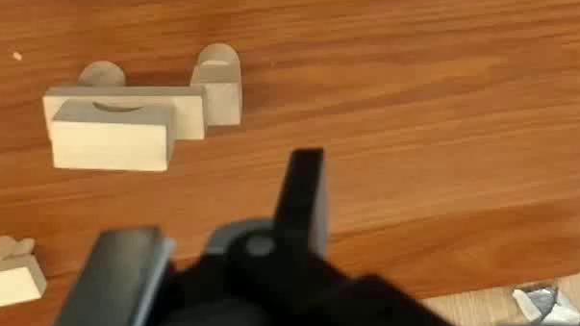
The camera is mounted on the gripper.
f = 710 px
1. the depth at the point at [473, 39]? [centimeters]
around 47.6 cm
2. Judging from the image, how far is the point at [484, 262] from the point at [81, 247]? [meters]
around 0.316 m
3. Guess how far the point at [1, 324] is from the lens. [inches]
around 24.0 in
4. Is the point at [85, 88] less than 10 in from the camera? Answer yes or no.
no
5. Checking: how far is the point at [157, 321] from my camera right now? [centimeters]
around 10.6 cm
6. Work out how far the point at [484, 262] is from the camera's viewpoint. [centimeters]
around 58.1 cm
